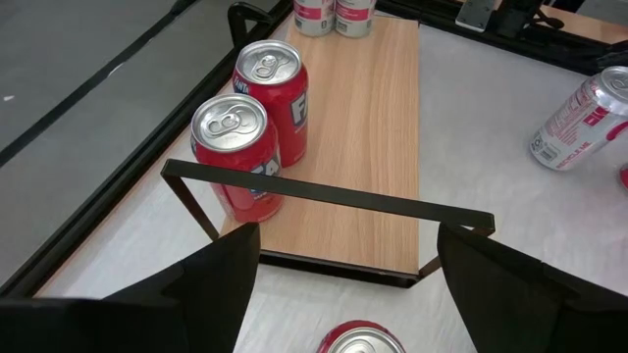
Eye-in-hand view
Taking horizontal pixel position as a number rising toward the right, does the red can at column 269, row 74 score higher than the silver can at column 587, row 123?
no

If the silver can at column 587, row 123 were pushed a little toward the left edge of the frame, would it get farther from the centre?
no

Someone says the red can at column 269, row 74 is nearer to the camera than the white can at column 315, row 15. Are they right?
yes

Using screen coordinates where y increases downward, is the dy needed to move a cursor from the white can at column 315, row 15 to the silver can at column 587, row 123 negative or positive?
positive

Sweeping a ruler's edge top-to-bottom across the picture, which object does it meet first, the red can at column 269, row 74 or the white can at column 315, row 15?
the white can

